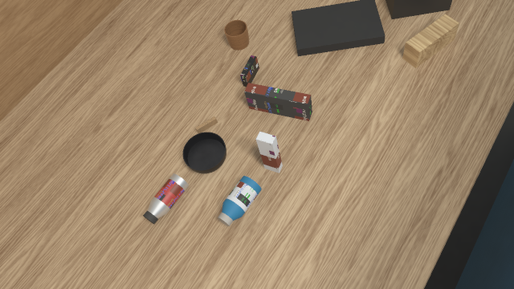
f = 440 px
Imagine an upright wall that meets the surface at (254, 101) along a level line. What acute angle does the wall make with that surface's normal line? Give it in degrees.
approximately 90 deg

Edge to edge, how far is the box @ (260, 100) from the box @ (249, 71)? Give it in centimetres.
approximately 3.9 cm

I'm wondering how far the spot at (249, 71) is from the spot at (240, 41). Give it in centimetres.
approximately 11.2 cm

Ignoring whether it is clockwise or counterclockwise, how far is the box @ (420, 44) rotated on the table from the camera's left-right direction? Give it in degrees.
approximately 36 deg

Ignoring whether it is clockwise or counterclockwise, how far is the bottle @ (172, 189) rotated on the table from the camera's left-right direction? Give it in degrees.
approximately 55 deg

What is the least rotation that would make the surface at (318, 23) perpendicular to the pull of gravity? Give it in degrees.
approximately 0 deg

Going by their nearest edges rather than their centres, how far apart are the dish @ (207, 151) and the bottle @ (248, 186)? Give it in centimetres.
approximately 6.4 cm

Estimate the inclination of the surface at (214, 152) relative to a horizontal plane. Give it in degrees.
approximately 0 deg

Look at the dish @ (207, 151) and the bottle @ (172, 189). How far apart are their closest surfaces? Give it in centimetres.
approximately 3.1 cm

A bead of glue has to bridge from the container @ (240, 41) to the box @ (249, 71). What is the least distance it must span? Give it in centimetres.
approximately 6.6 cm

